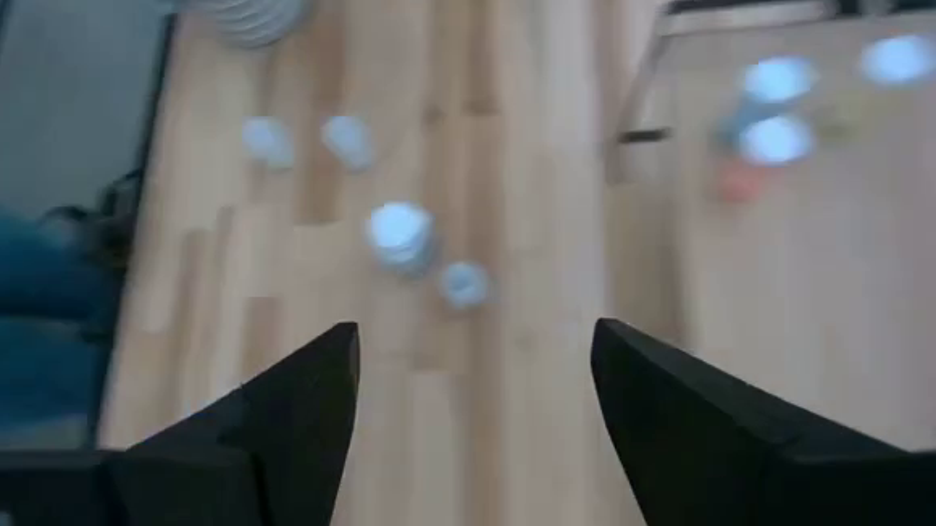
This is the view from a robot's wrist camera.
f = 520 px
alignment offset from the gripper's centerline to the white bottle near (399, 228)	1.5 in left and 3.0 in down
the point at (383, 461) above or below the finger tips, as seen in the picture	below
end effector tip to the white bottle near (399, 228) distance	13.1 in
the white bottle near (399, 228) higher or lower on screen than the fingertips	higher
